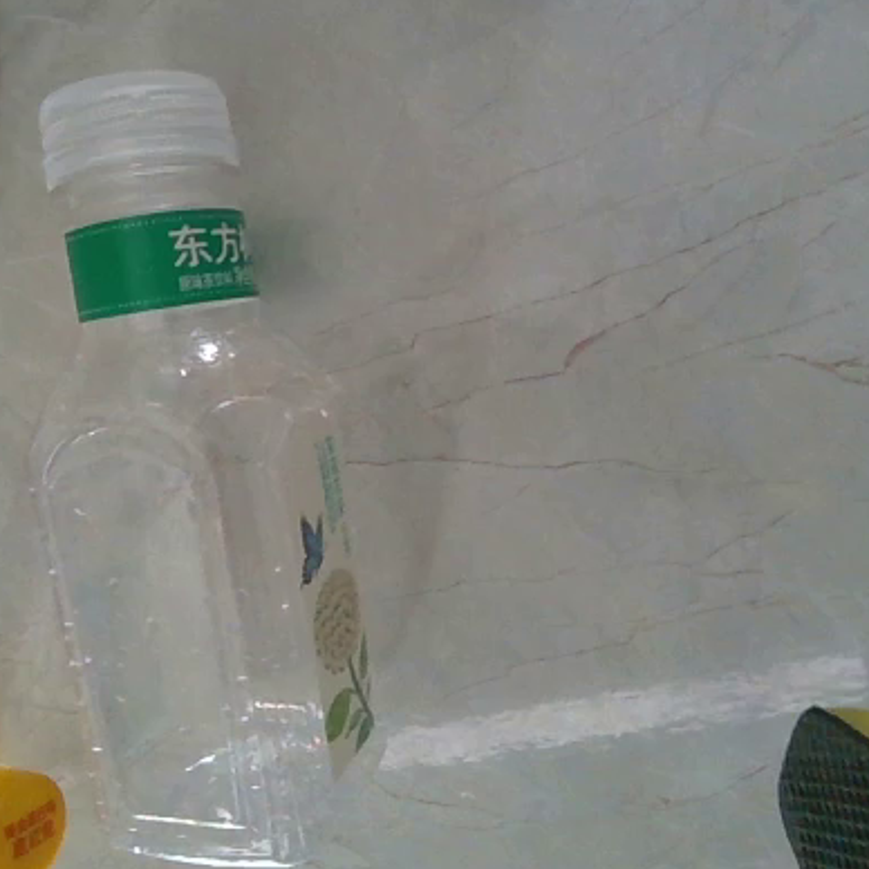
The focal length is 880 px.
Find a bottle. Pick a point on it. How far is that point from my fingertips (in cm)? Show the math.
Where the fingertips would meet: at (346, 760), depth ≈ 9.3 cm
Bottle: at (187, 446), depth ≈ 16.7 cm
Ahead = object depth - fingertip depth = 16.7 - 9.3 = 7.4 cm
Right of the fingertips ≈ -2.9 cm
Down from the fingertips ≈ -3.2 cm
Distance = sqrt(ahead^2 + right^2 + down^2) = sqrt(7.4^2 + (-2.9)^2 + (-3.2)^2) = 8.6 cm
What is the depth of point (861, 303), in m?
0.168
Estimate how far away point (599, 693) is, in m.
0.203
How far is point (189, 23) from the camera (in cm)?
20.9
